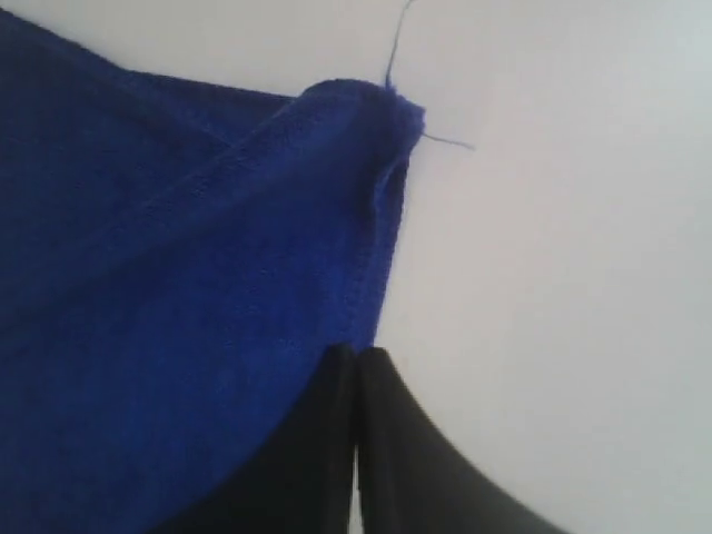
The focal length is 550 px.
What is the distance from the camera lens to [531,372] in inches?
7.84

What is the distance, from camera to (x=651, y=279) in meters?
0.200

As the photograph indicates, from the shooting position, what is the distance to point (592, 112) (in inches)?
8.13

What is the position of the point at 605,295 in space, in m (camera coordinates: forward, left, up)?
(0.200, -0.091, -0.020)

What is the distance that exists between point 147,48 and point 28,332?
0.117 meters

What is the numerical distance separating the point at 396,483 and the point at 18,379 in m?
0.186

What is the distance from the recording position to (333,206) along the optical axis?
20.4 cm

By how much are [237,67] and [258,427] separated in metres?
0.137

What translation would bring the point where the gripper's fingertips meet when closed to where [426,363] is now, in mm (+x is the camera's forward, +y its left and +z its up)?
(82, -27, -13)

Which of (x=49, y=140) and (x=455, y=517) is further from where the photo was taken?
(x=49, y=140)

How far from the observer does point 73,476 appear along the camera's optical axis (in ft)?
0.651

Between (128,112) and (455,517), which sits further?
(128,112)

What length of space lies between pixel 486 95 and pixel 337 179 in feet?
0.215

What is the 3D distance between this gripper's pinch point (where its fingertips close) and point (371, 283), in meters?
0.082

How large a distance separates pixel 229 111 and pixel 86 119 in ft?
0.185

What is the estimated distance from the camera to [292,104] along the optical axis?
8.07 inches

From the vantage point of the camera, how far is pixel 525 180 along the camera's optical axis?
0.206 m

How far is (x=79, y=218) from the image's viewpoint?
209 millimetres

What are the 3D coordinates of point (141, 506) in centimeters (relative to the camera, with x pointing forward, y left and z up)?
(19.8, 7.6, -9.5)

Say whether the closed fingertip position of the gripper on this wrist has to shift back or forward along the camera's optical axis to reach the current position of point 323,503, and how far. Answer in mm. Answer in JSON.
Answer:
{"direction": "back", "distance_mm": 57}

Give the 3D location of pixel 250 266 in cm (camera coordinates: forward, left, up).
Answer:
(20.4, 3.9, -1.0)

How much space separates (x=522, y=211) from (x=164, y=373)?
145 millimetres

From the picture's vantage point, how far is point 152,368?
0.202m

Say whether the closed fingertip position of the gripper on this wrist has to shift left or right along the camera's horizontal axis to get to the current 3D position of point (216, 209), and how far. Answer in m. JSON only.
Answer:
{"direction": "left", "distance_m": 0.050}

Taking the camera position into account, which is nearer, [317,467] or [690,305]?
[317,467]
